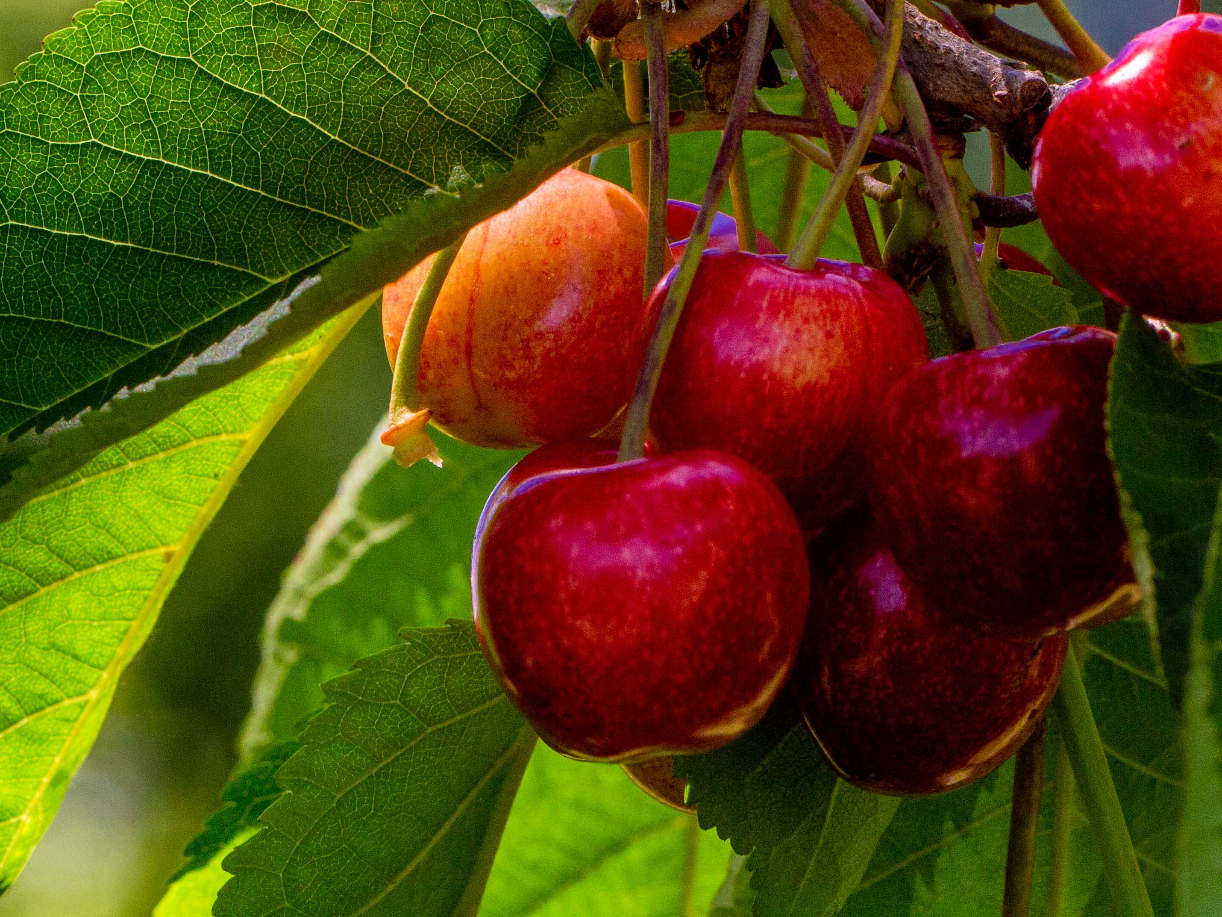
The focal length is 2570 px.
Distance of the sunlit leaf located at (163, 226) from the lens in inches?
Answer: Somewhere near 7.4 in.
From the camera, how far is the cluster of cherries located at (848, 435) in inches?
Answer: Around 7.1 in.
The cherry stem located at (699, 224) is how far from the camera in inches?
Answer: That's 7.0 in.
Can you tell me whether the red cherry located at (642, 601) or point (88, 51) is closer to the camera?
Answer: Should be the red cherry located at (642, 601).
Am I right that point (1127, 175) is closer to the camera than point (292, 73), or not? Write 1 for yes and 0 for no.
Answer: 1
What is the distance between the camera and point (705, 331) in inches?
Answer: Depth: 7.0 in.
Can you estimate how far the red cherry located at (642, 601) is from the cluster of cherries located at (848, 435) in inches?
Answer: roughly 0.9 in
